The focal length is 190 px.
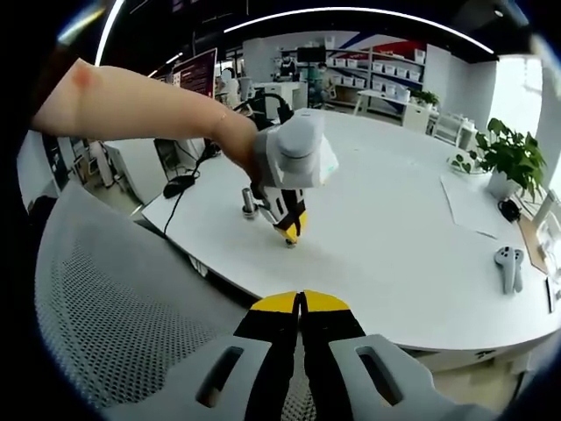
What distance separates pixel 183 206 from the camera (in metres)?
0.44

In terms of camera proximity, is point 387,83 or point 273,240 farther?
point 387,83

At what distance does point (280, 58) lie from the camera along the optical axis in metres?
3.82

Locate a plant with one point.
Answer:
(508,158)

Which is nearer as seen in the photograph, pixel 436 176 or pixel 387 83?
pixel 436 176

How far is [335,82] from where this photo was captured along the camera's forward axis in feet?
14.09

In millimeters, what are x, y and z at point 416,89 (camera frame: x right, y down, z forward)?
(3265, -3151, 3183)

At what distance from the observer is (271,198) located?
22.6cm

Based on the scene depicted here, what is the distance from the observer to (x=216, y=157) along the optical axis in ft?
2.10

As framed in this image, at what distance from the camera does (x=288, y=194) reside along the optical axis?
0.876 ft

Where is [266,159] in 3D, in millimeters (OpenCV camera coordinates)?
(-26, -52, 184)

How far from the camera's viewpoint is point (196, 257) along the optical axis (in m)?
0.32

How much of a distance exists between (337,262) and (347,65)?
5.65 meters

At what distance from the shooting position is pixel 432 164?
57.6cm

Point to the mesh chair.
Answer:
[114,307]

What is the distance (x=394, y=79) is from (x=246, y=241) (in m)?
5.43

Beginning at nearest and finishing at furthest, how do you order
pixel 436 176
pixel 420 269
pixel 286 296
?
pixel 286 296 < pixel 420 269 < pixel 436 176

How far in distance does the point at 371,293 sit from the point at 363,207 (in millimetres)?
207

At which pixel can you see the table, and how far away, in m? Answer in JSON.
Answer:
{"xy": [394, 254], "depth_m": 0.303}

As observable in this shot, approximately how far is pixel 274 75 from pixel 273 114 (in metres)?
1.85
